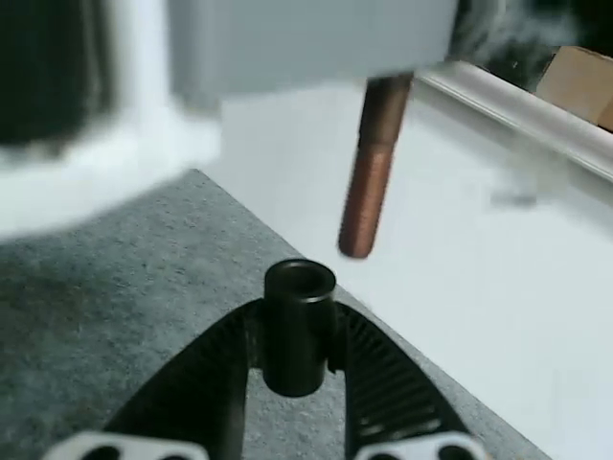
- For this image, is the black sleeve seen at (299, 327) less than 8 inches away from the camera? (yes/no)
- yes
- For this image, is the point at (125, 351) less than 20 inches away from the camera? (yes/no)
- yes
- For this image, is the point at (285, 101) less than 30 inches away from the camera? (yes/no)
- yes
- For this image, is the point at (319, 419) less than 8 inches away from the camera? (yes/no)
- no
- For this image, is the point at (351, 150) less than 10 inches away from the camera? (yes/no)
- no
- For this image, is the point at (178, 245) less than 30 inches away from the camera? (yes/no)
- yes
